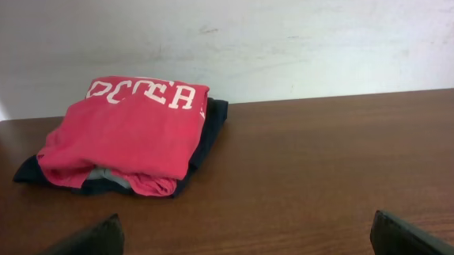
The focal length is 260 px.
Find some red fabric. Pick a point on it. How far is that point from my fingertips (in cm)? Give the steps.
Where the fingertips would meet: pixel (246, 225), depth ≈ 9.5 cm
Red fabric: pixel (127, 132), depth ≈ 34.2 cm
Ahead = object depth − fingertip depth = 34.2 − 9.5 = 24.7 cm
Right of the fingertips ≈ -16.1 cm
Down from the fingertips ≈ -3.6 cm
Straight-line distance = √(ahead² + right² + down²) = √(24.7² + (-16.1)² + (-3.6)²) = 29.7 cm
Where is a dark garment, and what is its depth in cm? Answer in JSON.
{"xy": [29, 174], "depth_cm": 38.7}
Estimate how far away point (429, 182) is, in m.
0.358
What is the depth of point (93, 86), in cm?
41.7
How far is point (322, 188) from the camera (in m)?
0.359
